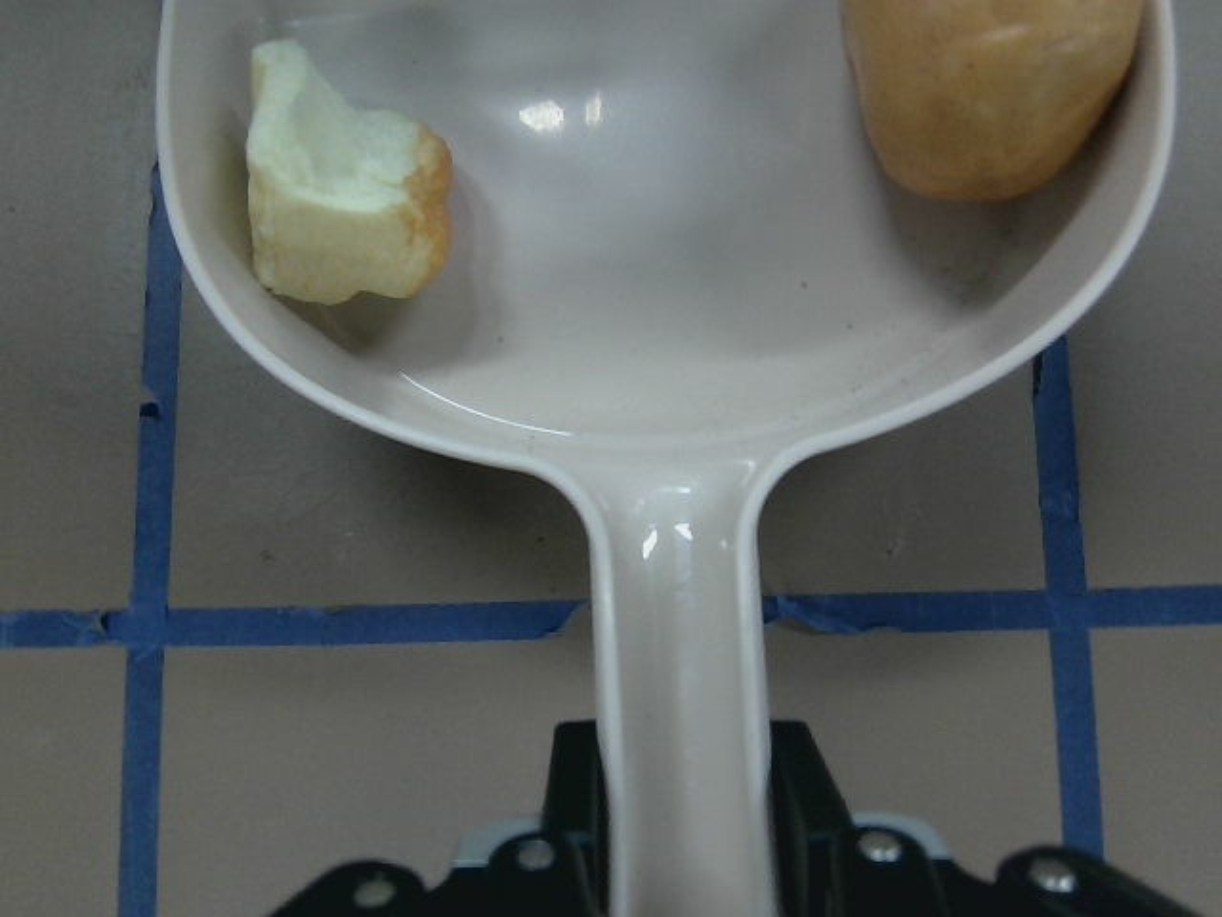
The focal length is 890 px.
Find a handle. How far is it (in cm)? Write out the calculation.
Pixel: (673, 535)
Edge pixels: (598, 696), (764, 690)
Size in the image = sqrt((764 - 598)**2 + (696 - 690)**2) = 166 px
Real size ~ 2.8 cm
Depth = focal length * real size / size in the image = 890 * 2.8 / 166 = 15.0 cm
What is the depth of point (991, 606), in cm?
22.5
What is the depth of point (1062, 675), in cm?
22.3
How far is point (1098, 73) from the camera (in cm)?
18.4
